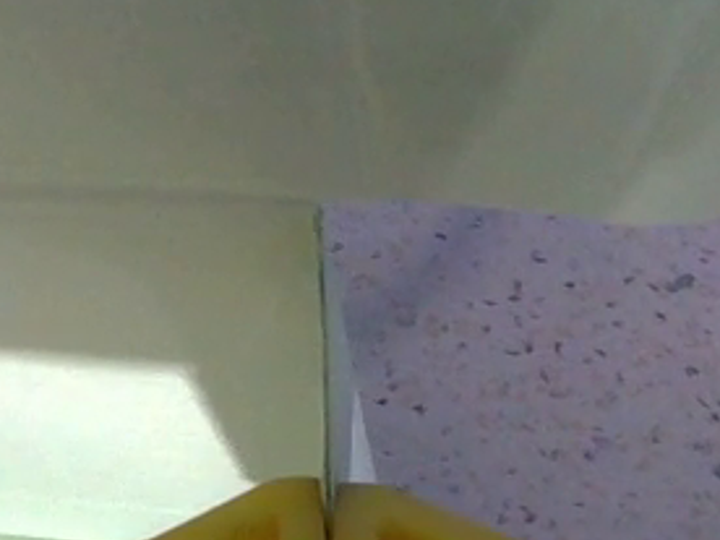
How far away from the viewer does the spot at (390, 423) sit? 23 centimetres
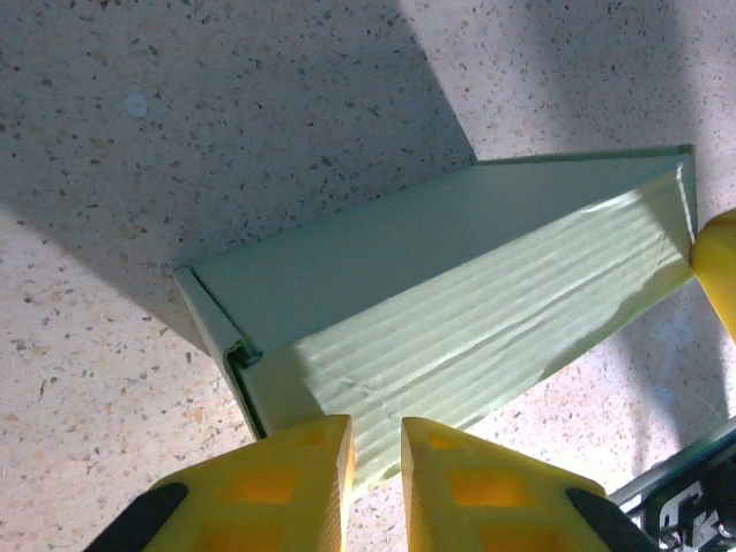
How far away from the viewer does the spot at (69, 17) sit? 14 centimetres
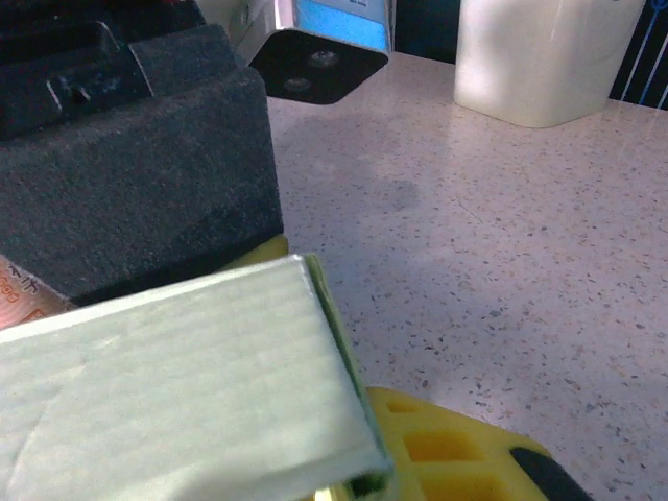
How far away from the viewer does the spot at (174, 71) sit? 7 centimetres
